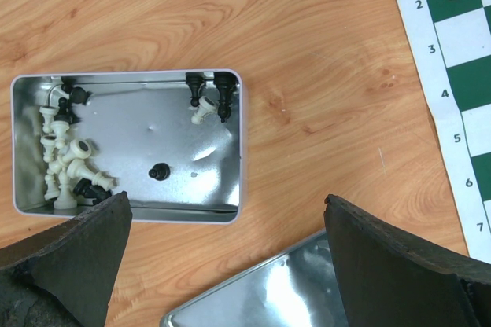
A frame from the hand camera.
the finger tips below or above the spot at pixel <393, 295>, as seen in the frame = Above.
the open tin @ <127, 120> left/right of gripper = Left.
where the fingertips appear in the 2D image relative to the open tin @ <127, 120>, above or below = Below.
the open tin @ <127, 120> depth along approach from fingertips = 146 millimeters.
